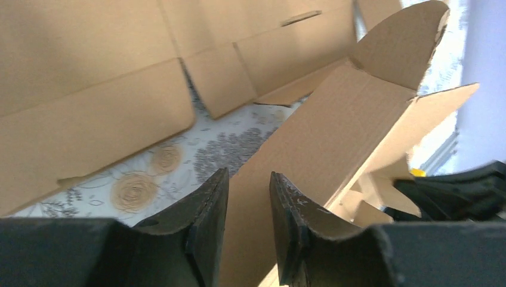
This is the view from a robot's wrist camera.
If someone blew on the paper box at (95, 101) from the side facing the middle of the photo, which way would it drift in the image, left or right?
left
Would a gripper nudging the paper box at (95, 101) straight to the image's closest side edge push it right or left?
left
